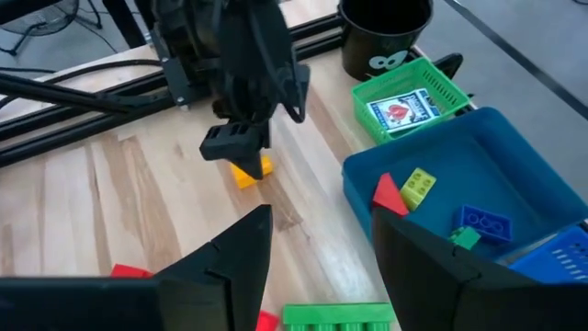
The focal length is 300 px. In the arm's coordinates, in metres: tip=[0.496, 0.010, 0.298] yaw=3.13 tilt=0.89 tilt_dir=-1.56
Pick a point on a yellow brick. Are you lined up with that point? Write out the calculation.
Yellow brick: at (419, 183)
Spot straight below the gripper: (309, 303)
Error right in the image ≈ 0.160 m
Error up in the image ≈ 0.158 m
Image right, in the arm's axes = (cos(yaw), sin(yaw)) = (cos(3.13), sin(3.13)) = (-1.000, 0.012)
Image up, in the arm's axes = (-sin(yaw), cos(yaw)) = (-0.012, -1.000)
Move = error right · image right + error up · image up = 0.160 · (-1.000, 0.012) + 0.158 · (-0.012, -1.000) = (-0.162, -0.156) m
New position = tip + move = (0.496, 0.010) + (-0.162, -0.156) = (0.334, -0.146) m
Distance to move = √((-0.162)² + (-0.156)²) = 0.225 m
Lined up (within 0.02 m)? 0.225 ≥ 0.02, so no
